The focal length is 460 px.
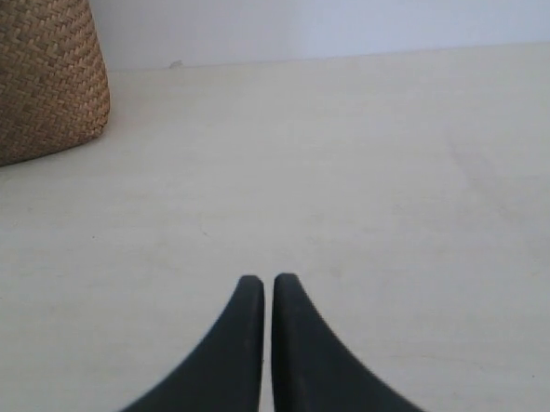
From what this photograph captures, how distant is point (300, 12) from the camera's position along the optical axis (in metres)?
0.59

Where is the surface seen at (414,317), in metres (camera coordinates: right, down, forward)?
(0.088, 0.070, 0.295)

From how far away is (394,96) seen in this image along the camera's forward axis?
525mm

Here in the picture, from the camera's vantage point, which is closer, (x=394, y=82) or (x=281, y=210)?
(x=281, y=210)

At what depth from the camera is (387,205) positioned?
380 mm

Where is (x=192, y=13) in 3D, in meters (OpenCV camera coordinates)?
(-0.110, -0.257, 0.602)

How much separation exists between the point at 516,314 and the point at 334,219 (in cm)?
14.1

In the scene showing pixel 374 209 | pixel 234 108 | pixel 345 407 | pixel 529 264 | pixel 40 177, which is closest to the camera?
pixel 345 407

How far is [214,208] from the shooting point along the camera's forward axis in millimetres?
400

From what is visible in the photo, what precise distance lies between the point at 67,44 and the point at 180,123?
0.459 ft

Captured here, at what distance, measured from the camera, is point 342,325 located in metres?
0.29

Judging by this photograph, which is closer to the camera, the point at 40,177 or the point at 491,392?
the point at 491,392

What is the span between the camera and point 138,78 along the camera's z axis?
0.64 metres

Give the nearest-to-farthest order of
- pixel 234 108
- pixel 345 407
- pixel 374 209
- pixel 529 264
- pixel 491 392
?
pixel 345 407, pixel 491 392, pixel 529 264, pixel 374 209, pixel 234 108

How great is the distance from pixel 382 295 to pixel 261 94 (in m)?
0.33

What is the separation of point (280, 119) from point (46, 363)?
1.071 feet

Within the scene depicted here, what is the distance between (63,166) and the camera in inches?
18.98

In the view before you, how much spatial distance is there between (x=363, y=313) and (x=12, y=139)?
0.39m

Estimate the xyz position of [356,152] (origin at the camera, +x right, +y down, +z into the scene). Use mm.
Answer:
(80, -53, 444)

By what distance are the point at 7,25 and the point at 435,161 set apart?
1.324 feet

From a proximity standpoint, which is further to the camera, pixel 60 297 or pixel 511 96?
pixel 511 96

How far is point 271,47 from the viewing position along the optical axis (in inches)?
24.65

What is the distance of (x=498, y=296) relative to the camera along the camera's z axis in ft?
0.99
